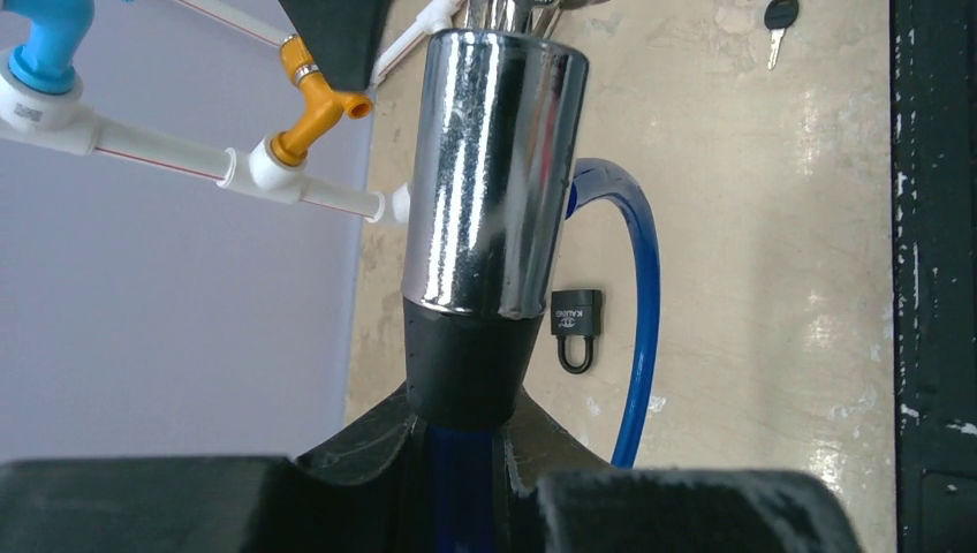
* **the small black padlock len:** 88 mm
* **the small black padlock width (real):** 50 mm
* **depth at the small black padlock:** 514 mm
